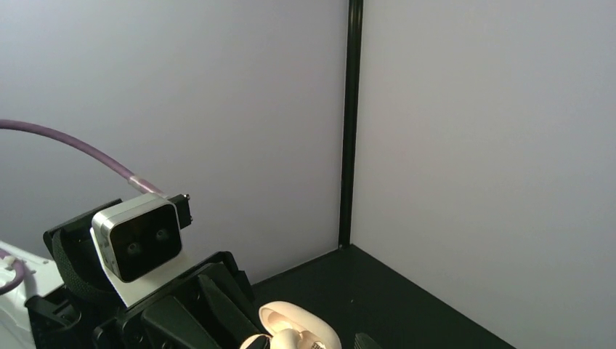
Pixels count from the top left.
The distance from the camera to the point at (254, 269) comes out to 90.7 cm.
Between the point at (447, 33) and the point at (455, 304), the greater distance from the camera belongs to the point at (455, 304).
Measured from the camera, the farther of the point at (283, 287) and the point at (606, 151) is the point at (283, 287).
Looking through the camera, the point at (266, 212) is about 87.6 cm away.
